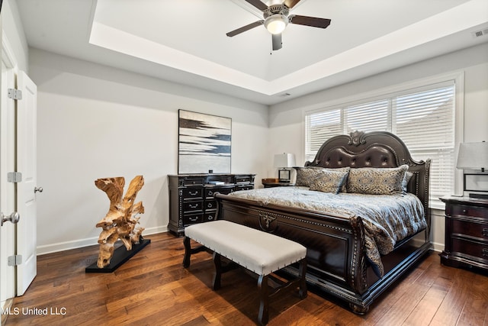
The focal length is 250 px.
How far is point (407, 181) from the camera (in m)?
3.43
